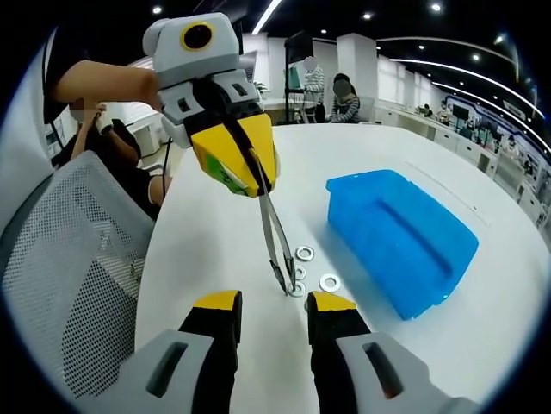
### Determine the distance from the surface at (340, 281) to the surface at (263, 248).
8.6 centimeters

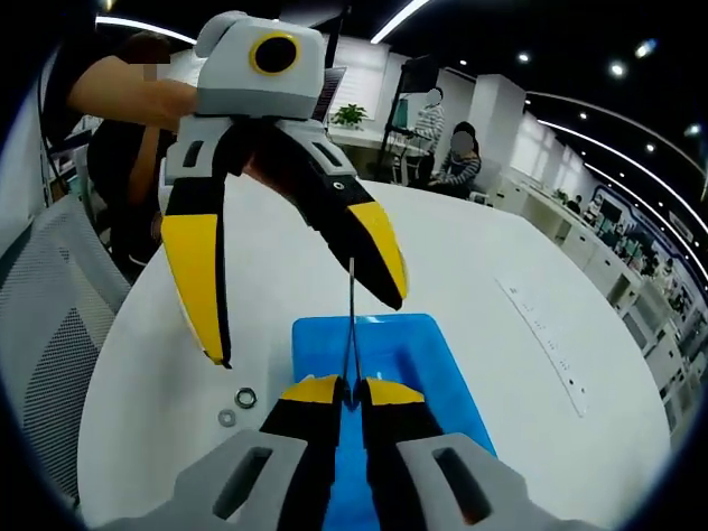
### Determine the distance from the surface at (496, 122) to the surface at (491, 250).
399.1 centimeters

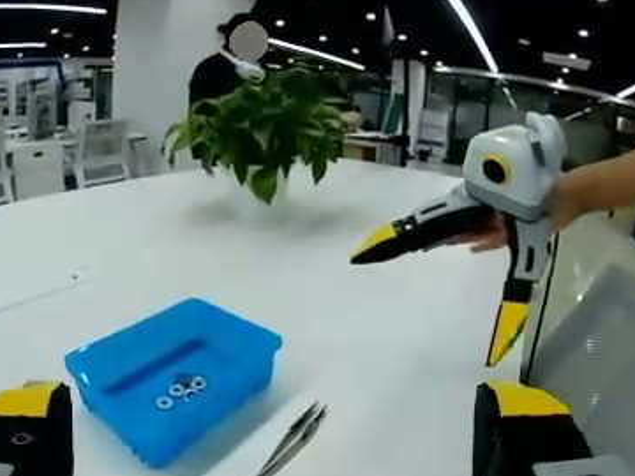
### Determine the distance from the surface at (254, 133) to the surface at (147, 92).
305.7 centimeters

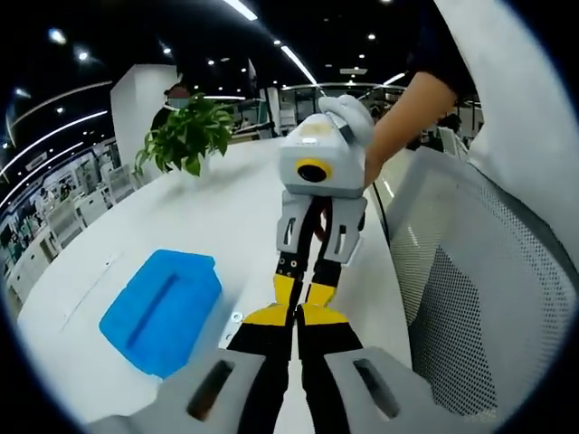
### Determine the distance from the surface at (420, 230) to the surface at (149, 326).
44.3 centimeters

